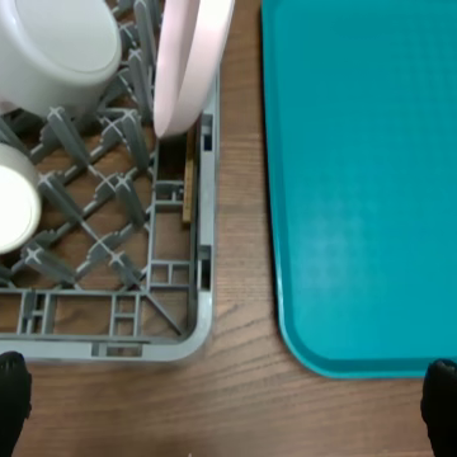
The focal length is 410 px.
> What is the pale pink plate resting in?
A grey dish rack
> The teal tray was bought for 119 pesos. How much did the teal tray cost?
The teal tray cost 119 pesos.
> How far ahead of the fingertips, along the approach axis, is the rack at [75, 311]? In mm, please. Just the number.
204
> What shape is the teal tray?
The teal tray looks rectangular with rounded corners.
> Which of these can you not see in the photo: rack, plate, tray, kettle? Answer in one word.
Kettle
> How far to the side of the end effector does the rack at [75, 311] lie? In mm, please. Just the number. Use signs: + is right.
-126
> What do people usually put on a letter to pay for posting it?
A postage stamp
